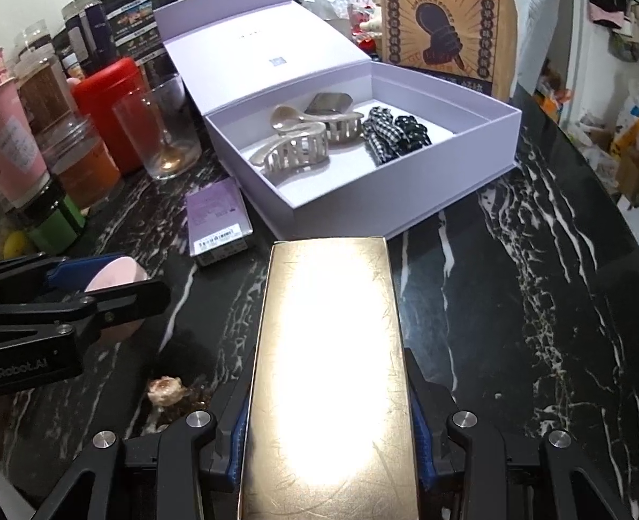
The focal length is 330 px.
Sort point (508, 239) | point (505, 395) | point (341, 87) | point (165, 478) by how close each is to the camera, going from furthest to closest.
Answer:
point (341, 87) > point (508, 239) > point (505, 395) > point (165, 478)

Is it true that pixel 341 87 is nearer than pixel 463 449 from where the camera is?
No

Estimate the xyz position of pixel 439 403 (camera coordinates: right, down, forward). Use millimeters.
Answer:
(32, 39, 79)

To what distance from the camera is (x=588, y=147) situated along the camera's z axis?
1.361 m

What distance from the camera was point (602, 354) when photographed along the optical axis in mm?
135

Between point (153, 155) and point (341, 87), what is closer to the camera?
point (153, 155)

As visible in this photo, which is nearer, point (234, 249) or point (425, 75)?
point (234, 249)

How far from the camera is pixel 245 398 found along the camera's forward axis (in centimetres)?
8.6

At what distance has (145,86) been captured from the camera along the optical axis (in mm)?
325

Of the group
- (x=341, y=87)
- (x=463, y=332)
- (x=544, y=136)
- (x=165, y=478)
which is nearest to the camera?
(x=165, y=478)

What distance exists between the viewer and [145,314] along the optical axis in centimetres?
14.8

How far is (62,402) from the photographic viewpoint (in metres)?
0.175

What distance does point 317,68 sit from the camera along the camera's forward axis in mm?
347

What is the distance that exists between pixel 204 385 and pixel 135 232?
0.652 ft

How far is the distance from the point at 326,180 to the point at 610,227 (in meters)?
0.257

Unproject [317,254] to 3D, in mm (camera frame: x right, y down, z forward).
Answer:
(-1, -2, 120)

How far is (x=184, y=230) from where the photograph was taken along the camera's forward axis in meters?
0.279

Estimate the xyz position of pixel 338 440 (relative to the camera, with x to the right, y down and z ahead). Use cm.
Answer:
(0.5, 4.6, 7.5)

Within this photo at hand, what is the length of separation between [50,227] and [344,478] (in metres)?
0.384

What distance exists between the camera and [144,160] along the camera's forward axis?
1.094 ft

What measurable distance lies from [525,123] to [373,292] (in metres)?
0.367

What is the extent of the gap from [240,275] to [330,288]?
0.134 meters

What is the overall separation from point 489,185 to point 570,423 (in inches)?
7.88
